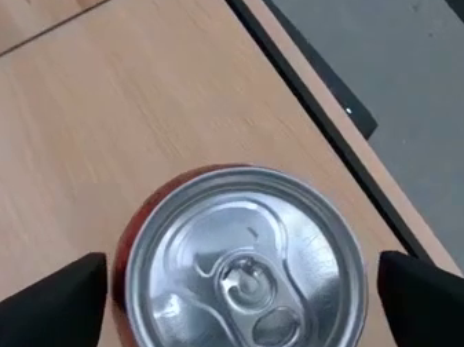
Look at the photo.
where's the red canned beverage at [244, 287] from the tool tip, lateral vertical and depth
left 0.1 inches, down 0.0 inches, back 0.3 inches

